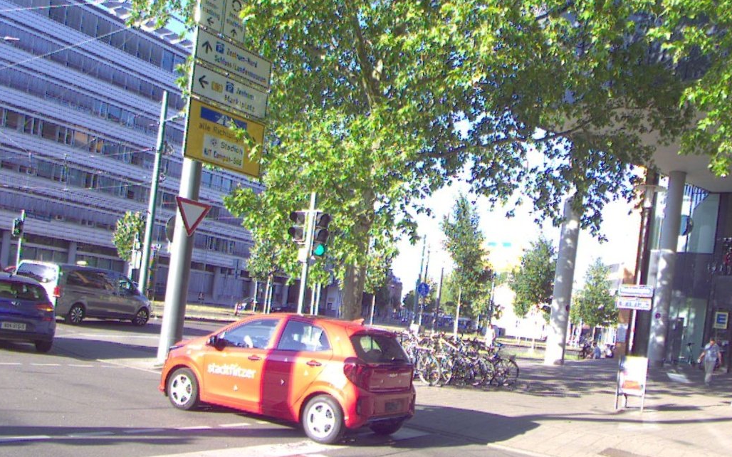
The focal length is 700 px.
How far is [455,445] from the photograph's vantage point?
360 inches

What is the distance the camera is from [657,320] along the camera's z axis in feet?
112

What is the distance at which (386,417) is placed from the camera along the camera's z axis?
8371mm

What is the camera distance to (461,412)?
1186cm

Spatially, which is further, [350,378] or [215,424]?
[215,424]

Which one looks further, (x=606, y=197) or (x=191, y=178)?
(x=191, y=178)

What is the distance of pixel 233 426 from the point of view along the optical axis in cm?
881

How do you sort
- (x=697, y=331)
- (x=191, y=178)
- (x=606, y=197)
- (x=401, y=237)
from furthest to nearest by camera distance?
(x=191, y=178), (x=697, y=331), (x=606, y=197), (x=401, y=237)

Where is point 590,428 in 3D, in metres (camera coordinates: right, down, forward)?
(3.77, 3.21, 11.29)

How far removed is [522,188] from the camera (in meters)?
18.6

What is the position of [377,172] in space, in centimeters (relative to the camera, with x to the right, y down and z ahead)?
(28, -117, 1604)

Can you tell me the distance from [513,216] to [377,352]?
10.1 m

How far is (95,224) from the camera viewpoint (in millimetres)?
67563

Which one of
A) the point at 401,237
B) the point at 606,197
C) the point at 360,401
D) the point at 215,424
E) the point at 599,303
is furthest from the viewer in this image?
the point at 599,303

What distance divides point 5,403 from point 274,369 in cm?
316

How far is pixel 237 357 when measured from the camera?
9149 millimetres

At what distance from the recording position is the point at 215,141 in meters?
15.4

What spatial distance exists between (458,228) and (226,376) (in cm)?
3029

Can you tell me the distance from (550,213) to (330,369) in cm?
1155

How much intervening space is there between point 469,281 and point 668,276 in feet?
32.9

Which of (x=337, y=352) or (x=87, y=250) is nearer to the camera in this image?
(x=337, y=352)

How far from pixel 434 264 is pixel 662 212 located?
18160 millimetres

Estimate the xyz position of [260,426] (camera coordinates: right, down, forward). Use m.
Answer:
(-1.39, 2.50, 9.09)
